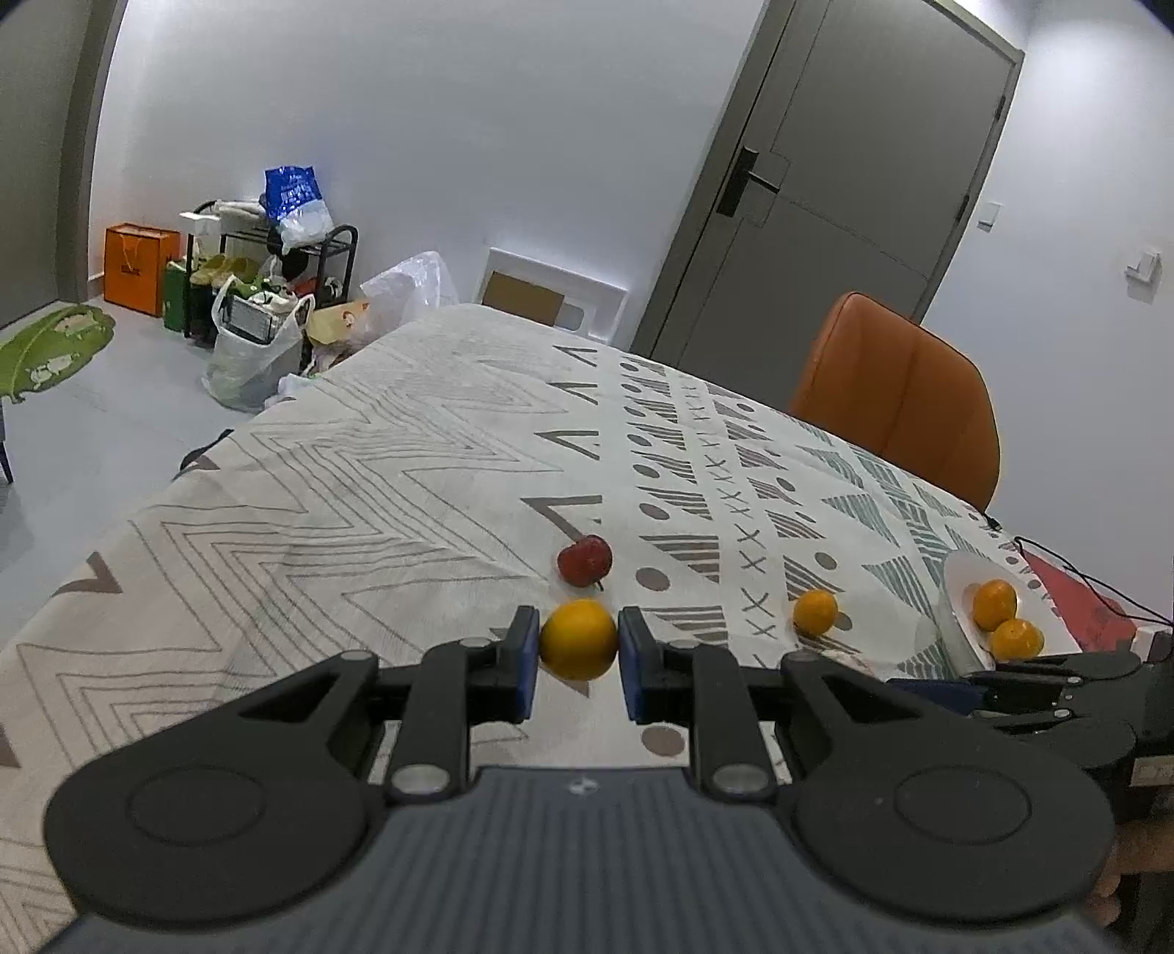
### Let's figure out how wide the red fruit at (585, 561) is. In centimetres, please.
2.5

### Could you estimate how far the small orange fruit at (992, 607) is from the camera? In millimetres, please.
318

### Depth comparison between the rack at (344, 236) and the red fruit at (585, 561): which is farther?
rack

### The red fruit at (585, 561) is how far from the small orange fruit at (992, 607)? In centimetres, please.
32.1

